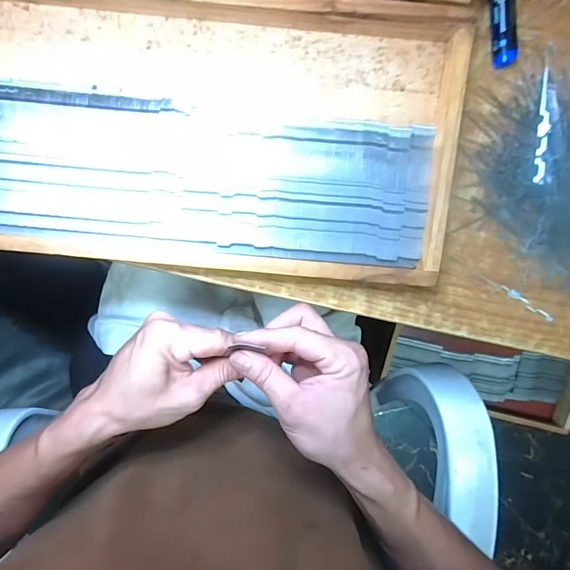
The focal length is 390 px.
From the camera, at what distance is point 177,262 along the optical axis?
0.30m

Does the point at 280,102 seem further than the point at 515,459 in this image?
No

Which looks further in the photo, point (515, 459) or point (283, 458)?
point (515, 459)

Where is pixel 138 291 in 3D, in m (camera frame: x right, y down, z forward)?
(-0.189, 0.011, 0.471)

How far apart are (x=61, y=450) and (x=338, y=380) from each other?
0.21 meters

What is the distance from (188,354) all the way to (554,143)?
328mm

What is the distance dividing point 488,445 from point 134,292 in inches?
17.64

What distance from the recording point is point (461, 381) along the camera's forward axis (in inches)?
19.38

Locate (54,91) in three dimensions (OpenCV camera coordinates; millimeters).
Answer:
(-181, -148, 295)

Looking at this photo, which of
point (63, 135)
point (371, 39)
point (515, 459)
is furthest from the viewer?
point (515, 459)

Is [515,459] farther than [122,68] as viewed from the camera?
Yes

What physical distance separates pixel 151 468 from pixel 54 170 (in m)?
0.26

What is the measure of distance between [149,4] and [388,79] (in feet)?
0.61

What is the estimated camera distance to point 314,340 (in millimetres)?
283

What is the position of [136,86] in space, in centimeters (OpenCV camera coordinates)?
(-11.8, -15.2, 30.4)

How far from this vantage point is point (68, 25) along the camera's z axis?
299mm

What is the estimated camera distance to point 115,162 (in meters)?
0.30

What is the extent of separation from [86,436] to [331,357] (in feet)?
0.62

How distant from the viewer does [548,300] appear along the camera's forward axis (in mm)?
362

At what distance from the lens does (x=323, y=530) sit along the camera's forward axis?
0.904ft

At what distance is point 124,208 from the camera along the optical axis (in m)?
0.30

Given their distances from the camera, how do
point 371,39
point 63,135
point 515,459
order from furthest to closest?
point 515,459 → point 371,39 → point 63,135

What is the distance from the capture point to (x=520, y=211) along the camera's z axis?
353 millimetres
